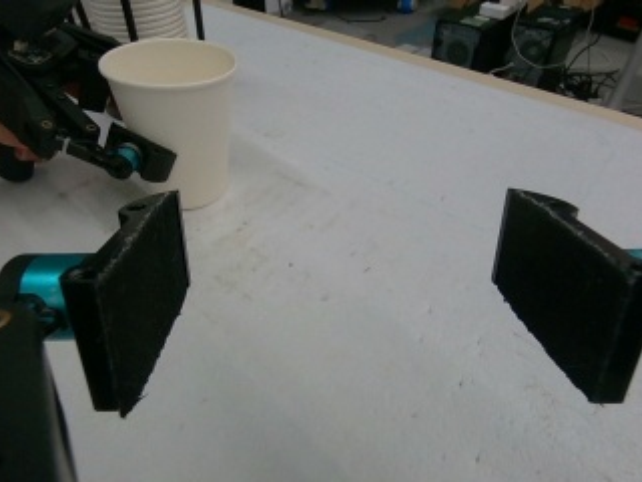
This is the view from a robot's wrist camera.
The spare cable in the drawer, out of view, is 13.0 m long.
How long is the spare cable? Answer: The spare cable is 13.0 m long.
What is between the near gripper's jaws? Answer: Nothing, they're open and empty.
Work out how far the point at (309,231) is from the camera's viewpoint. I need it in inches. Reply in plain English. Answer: Roughly 10.9 inches.
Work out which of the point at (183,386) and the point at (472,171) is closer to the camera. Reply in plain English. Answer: Going with the point at (183,386).
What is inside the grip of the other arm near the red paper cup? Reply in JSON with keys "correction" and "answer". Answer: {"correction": "The paper cup is white, not red.", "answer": "The white paper cup itself is at the other arm's gripper."}
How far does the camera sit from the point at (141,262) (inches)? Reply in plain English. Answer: That's 3.4 inches.
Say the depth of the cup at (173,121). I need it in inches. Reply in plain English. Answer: Approximately 9.7 inches.
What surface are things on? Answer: They are on a white, slightly scuffed tabletop.
